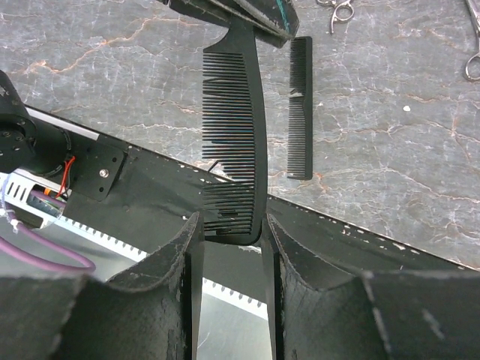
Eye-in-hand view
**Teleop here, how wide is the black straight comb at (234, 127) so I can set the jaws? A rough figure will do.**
3 cm.

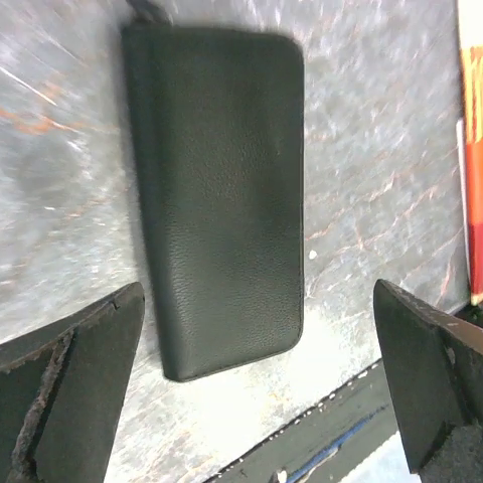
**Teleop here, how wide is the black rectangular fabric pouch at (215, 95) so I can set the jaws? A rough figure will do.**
11 cm.

